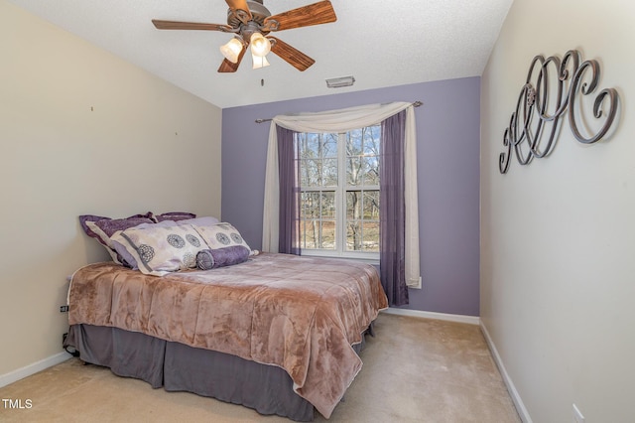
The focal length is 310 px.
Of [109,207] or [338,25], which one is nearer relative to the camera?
[338,25]

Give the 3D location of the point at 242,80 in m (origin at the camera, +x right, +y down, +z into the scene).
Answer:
(-0.83, -1.44, 3.39)

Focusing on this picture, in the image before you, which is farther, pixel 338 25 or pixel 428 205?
pixel 428 205

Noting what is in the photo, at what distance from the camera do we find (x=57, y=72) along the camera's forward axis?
2.43 m

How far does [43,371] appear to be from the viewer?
2.26 metres

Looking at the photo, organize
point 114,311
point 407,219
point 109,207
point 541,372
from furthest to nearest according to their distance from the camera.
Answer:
point 407,219 → point 109,207 → point 114,311 → point 541,372

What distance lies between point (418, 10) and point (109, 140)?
2.80 meters

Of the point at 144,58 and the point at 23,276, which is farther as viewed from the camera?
the point at 144,58

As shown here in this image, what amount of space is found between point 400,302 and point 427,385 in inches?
52.3

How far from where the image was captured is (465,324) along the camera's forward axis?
10.5ft

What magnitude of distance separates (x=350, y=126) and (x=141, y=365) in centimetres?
299

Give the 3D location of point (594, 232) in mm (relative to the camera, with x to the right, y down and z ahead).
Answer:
(950, 73, 1053)

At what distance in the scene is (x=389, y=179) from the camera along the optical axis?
3.46 metres

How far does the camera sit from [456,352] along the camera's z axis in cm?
255

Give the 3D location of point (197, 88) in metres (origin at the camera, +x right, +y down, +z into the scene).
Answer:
(-1.42, -1.45, 3.64)

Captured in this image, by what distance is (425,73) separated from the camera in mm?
3193

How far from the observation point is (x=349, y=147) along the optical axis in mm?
3768

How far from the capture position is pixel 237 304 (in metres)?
1.85

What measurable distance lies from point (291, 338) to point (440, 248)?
7.43 ft

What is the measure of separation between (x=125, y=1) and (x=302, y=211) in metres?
2.64

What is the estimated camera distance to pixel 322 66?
3035mm

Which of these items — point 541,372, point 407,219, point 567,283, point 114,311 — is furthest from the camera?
point 407,219

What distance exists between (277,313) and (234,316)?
0.28 m
